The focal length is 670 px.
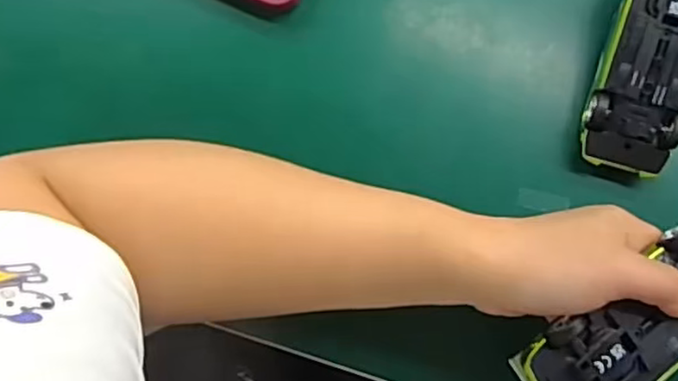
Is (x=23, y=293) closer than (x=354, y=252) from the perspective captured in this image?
Yes

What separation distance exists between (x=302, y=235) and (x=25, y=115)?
183 mm

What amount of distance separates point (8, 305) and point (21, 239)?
0.112 ft

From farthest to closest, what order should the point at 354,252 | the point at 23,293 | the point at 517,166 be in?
the point at 517,166
the point at 354,252
the point at 23,293

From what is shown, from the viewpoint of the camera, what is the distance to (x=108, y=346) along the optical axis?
0.26m

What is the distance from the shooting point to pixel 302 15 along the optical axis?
0.39m

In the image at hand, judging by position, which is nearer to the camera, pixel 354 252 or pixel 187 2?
pixel 354 252

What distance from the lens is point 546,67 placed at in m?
0.38

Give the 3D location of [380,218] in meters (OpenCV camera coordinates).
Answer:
(0.021, 0.014, 0.320)

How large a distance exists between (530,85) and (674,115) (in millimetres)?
82

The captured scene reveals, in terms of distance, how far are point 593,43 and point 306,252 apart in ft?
0.69

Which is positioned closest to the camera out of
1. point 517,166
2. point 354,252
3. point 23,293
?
point 23,293

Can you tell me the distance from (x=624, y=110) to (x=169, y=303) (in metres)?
0.26

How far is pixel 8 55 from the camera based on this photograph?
0.40m

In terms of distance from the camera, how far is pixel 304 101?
39.2 cm

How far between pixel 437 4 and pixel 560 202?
5.36 inches

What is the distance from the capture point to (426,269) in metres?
0.32

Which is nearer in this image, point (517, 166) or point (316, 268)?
point (316, 268)

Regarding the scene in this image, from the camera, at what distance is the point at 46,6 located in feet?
1.32

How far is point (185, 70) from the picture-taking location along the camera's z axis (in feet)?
1.32

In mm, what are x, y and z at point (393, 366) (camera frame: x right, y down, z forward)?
(33, 102, 380)

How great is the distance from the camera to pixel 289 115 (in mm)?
394

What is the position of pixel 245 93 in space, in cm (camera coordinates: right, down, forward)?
(-5.0, -5.4, 39.7)
